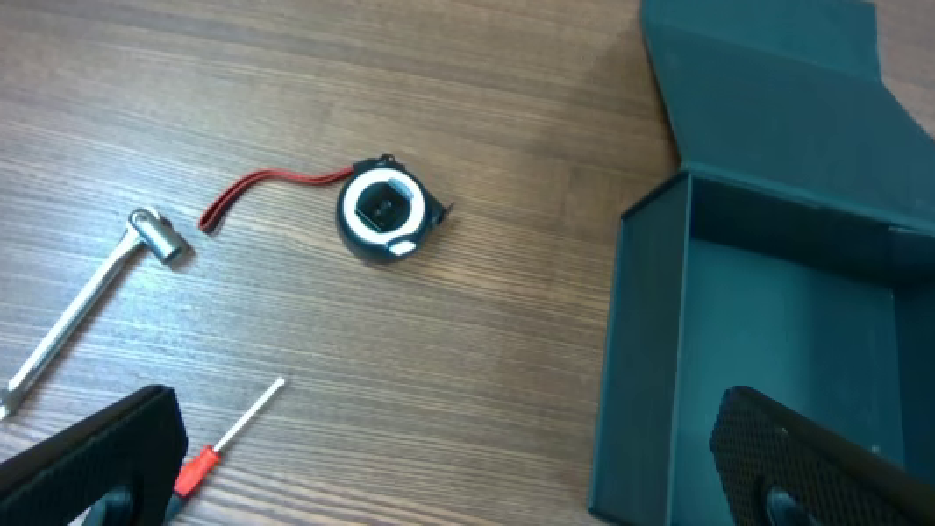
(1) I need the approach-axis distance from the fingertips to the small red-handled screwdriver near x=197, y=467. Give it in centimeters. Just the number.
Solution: 12.9
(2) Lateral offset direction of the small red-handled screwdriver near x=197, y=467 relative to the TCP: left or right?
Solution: left
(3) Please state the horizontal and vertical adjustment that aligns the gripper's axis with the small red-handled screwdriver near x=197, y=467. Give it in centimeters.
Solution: left: 12.9; down: 17.0
